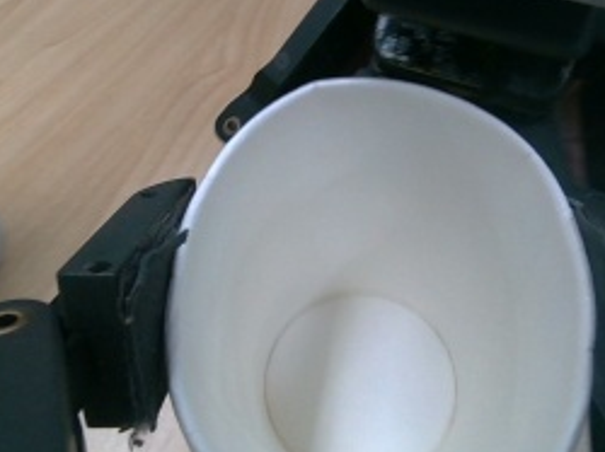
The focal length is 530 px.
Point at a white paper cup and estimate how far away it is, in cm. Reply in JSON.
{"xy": [381, 322], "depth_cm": 13.1}
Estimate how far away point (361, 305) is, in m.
0.133
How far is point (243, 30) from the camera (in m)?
0.364
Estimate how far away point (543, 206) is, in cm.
9.1
